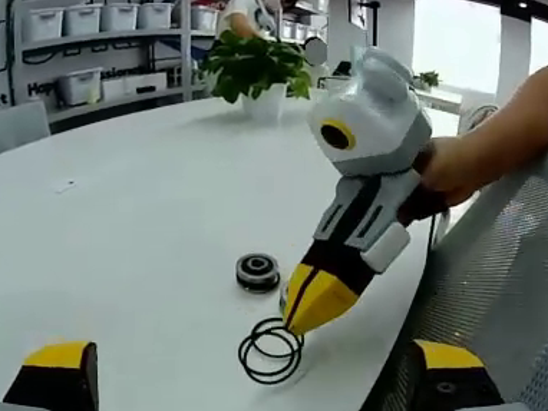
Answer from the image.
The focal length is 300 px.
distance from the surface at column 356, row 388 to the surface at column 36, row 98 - 2820mm
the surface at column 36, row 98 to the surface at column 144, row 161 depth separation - 1233mm
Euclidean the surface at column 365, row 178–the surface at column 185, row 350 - 197mm
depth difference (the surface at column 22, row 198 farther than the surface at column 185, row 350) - 221mm
